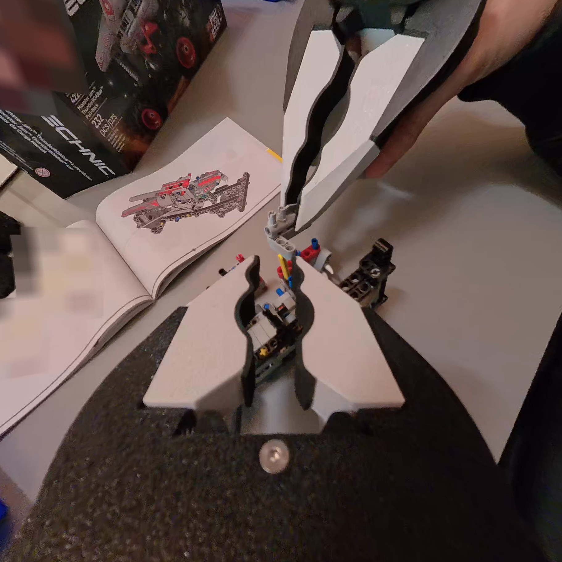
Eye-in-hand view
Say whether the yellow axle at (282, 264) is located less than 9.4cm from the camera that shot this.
no
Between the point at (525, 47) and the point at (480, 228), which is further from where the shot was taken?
the point at (480, 228)
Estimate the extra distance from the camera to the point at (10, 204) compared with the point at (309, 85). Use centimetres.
about 16cm
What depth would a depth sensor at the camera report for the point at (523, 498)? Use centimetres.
about 16cm
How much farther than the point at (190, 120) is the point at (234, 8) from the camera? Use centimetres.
about 6cm
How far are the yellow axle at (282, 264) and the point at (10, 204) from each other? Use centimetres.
about 37cm
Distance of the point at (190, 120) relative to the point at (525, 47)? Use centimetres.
about 31cm
